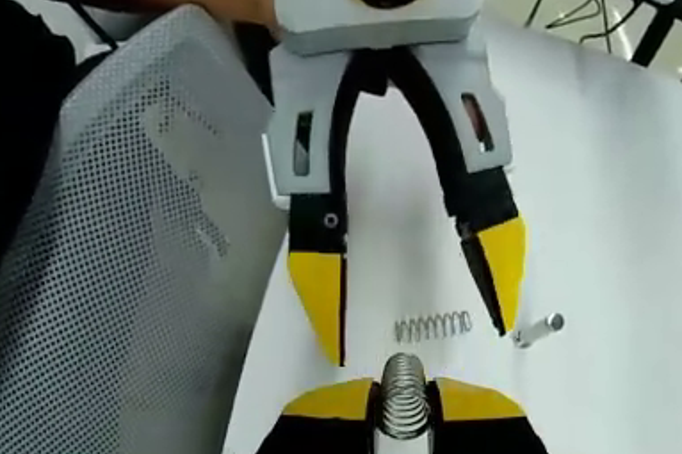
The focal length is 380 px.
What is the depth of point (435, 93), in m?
0.147
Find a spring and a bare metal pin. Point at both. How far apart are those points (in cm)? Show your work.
Spring: pixel (437, 326), depth ≈ 25.7 cm
Bare metal pin: pixel (551, 323), depth ≈ 20.3 cm
Gap across the image ≈ 6.4 cm
Depth gap = 25.7 - 20.3 = 5.4 cm
Straight-line distance = √(gap across the image² + depth gap²) = √(6.4² + 5.4²) = 8.4 cm
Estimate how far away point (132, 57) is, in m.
0.163
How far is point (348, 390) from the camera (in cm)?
10.0
